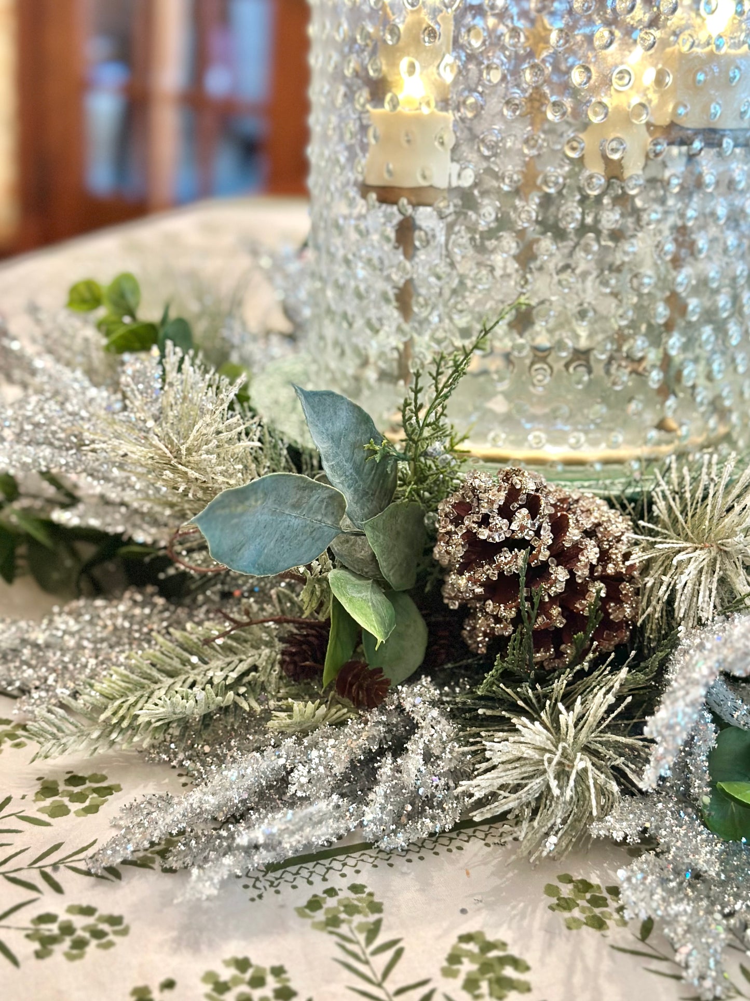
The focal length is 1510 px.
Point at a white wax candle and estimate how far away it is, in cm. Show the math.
Pixel: (409, 148)
Edges: (367, 160), (454, 136)
Apparent span = sqrt((454 - 367)^2 + (160 - 136)^2) = 90 px
Real span: about 3.5 cm
Depth = focal length * real span / apparent span = 1510 * 3.5 / 90 = 58.7 cm
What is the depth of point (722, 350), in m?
0.611
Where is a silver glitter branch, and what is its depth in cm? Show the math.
Pixel: (309, 793)
Edges: (90, 862), (465, 751)
Apparent span = sqrt((465 - 90)^2 + (862 - 751)^2) = 391 px
Real span: about 12.8 cm
Depth = focal length * real span / apparent span = 1510 * 12.8 / 391 = 49.4 cm
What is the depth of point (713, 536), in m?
0.528
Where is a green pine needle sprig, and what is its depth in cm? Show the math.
Pixel: (163, 693)
Edges: (33, 737), (277, 653)
Apparent span = sqrt((277 - 33)^2 + (737 - 653)^2) = 258 px
Real span: about 9.2 cm
Depth = focal length * real span / apparent span = 1510 * 9.2 / 258 = 53.8 cm
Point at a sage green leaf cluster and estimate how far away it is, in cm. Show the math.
Pixel: (339, 526)
Edges: (297, 386), (407, 677)
Apparent span = sqrt((407 - 297)^2 + (677 - 386)^2) = 311 px
Real span: about 10.4 cm
Depth = focal length * real span / apparent span = 1510 * 10.4 / 311 = 50.5 cm
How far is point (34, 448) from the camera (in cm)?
56.8
